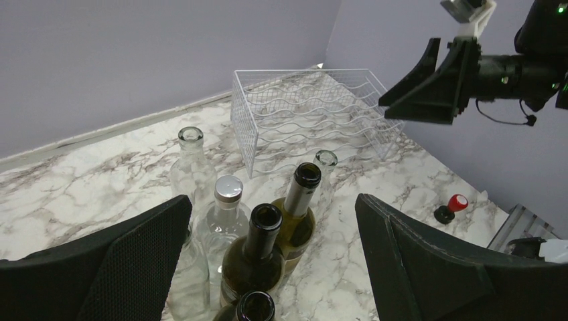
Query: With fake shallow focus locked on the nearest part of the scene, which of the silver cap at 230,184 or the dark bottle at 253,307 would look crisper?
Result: The dark bottle.
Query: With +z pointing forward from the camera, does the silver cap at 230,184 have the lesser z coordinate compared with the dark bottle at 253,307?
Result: No.
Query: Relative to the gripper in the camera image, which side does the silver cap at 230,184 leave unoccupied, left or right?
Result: Right.
